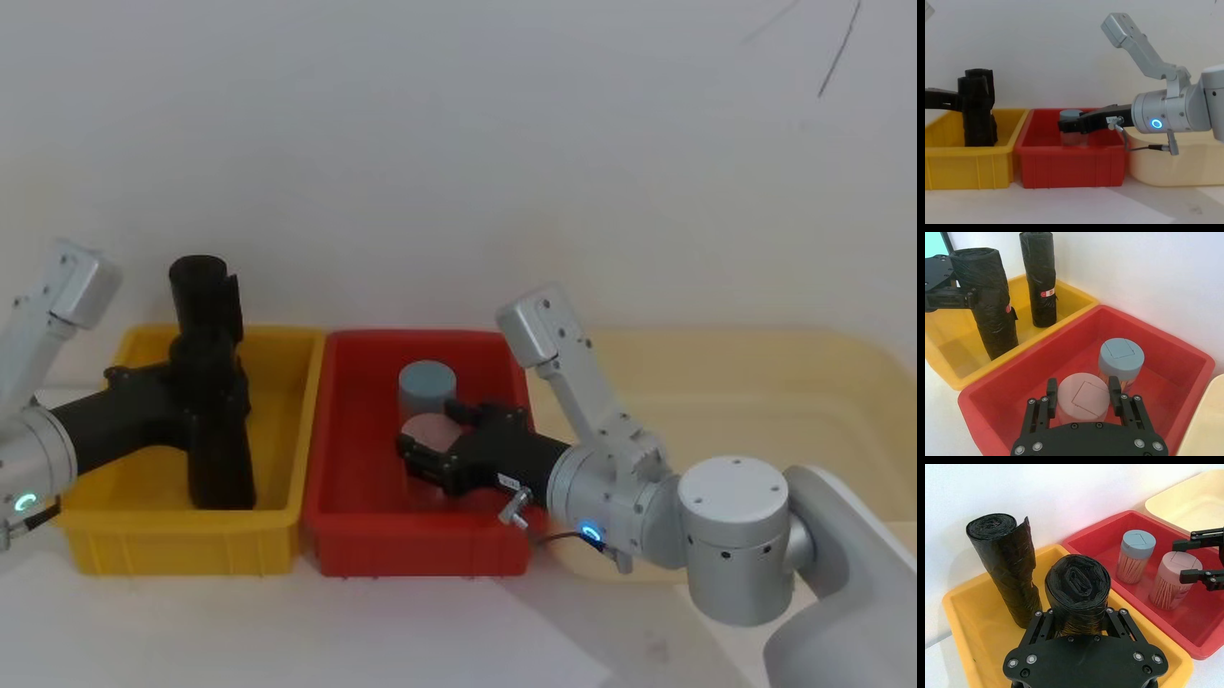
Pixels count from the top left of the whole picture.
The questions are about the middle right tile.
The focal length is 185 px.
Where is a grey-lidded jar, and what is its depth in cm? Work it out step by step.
Pixel: (1121, 355)
Edges: (1100, 350), (1141, 367)
Size in the image = √((1141 - 1100)² + (367 - 350)²) = 44 px
Actual size ≈ 4.6 cm
Distance = focal length × actual size / size in the image = 185 × 4.6 / 44 = 19.3 cm
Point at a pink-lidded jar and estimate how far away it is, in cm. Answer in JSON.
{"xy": [1081, 402], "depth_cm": 15.2}
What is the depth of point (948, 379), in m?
0.188
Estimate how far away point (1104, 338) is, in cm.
31.6
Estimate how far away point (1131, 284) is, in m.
0.259
